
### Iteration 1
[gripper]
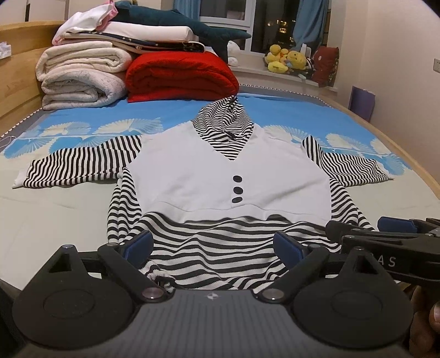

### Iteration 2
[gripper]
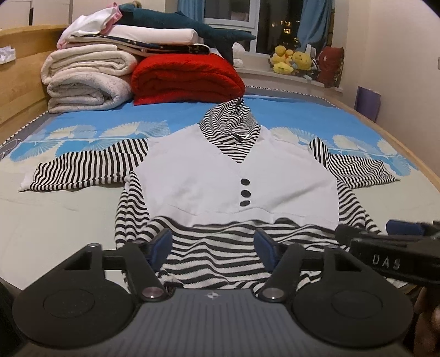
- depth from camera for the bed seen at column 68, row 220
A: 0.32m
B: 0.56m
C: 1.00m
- A: 0.32m
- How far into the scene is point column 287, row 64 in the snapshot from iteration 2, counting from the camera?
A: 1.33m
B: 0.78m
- A: 1.33m
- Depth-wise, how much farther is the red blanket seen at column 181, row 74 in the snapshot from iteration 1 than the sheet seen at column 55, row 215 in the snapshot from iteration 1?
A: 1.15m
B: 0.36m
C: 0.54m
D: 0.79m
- C: 0.54m
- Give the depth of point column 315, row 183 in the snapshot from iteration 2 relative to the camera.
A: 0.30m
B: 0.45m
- B: 0.45m
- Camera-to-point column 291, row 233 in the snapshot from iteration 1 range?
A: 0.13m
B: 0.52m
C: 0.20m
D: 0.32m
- D: 0.32m
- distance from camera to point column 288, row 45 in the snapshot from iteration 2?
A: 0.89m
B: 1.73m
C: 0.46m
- B: 1.73m
